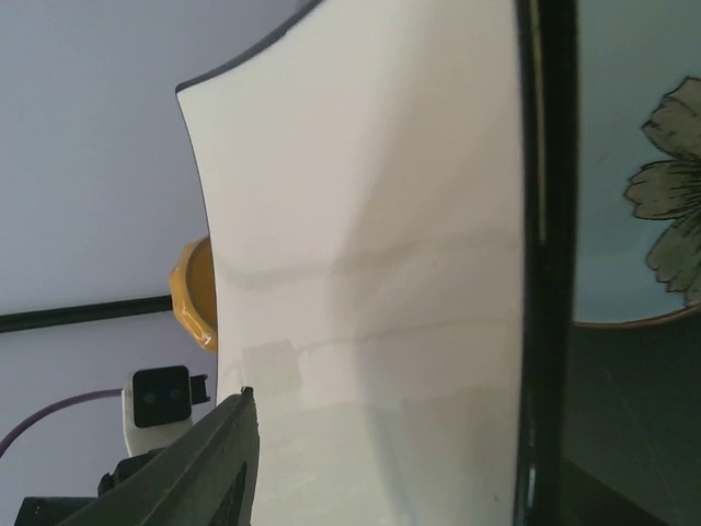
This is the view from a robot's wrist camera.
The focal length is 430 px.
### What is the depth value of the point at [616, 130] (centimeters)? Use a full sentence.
From the viewpoint of this photo, the point at [616, 130] is 20.3 centimeters away.

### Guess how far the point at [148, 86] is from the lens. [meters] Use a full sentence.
In this image, the depth of the point at [148, 86] is roughly 0.526 meters.

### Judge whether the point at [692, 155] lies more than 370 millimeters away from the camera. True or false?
false

